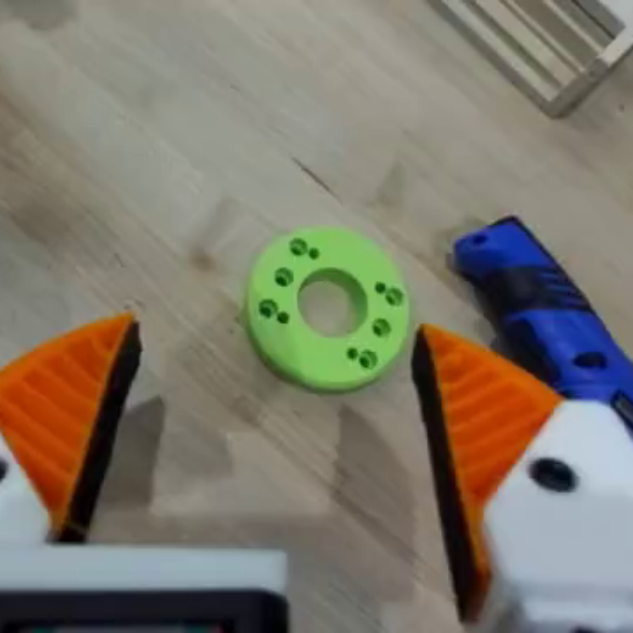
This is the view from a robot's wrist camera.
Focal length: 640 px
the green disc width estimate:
0.087 m.
